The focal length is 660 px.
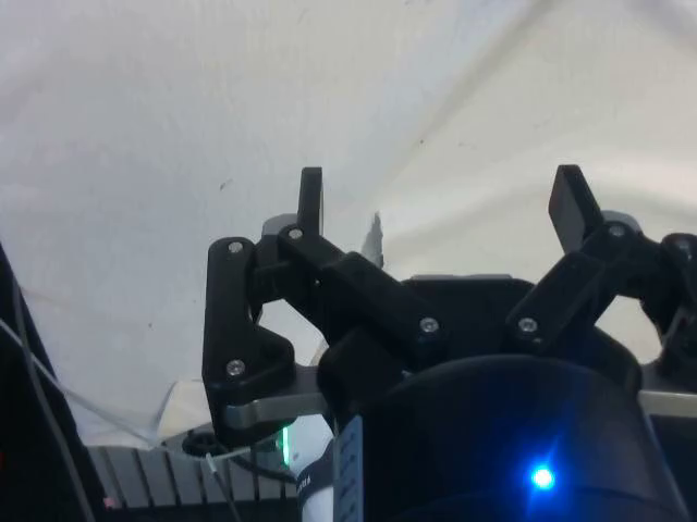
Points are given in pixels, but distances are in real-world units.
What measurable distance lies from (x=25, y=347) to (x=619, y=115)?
2.206 feet

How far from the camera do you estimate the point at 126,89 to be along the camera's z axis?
0.56m

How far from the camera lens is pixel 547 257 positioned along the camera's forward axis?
0.73 metres

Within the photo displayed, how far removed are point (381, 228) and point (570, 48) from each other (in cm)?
24.0

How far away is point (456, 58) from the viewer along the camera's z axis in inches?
22.00

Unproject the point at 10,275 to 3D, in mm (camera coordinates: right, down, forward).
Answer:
(-354, 3, 695)

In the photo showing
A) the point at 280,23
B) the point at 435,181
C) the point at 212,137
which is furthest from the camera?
the point at 435,181

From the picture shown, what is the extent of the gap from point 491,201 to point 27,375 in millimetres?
583

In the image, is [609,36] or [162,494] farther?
[162,494]

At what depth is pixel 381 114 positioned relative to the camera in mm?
591

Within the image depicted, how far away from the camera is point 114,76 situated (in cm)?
55.2

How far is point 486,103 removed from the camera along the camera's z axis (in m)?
0.59

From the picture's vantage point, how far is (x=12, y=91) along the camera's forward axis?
556mm

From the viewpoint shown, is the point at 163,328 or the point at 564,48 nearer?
the point at 564,48

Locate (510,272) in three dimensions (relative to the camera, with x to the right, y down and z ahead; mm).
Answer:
(178, 0, 740)

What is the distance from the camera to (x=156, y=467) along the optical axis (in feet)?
3.26

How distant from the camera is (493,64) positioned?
56.5cm

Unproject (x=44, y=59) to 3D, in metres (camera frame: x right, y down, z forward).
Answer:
(-0.247, -0.172, 0.538)

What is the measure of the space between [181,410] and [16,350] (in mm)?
216

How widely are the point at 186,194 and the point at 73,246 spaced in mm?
138

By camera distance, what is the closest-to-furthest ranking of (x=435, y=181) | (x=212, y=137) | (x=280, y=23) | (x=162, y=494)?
(x=280, y=23), (x=212, y=137), (x=435, y=181), (x=162, y=494)

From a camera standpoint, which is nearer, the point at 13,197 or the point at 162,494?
the point at 13,197

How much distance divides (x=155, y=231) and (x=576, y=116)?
0.42m
